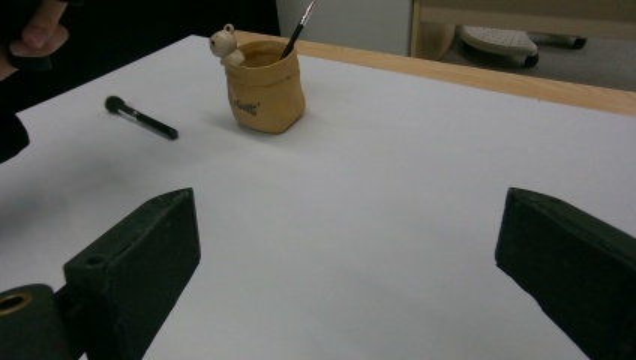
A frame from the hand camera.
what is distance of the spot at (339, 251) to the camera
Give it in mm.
About 236 mm

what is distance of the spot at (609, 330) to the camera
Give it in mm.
About 63 mm

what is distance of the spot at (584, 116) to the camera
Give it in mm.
About 320 mm

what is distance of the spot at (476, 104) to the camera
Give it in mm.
About 356 mm

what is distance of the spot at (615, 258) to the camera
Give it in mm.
About 61 mm

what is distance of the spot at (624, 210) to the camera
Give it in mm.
About 235 mm

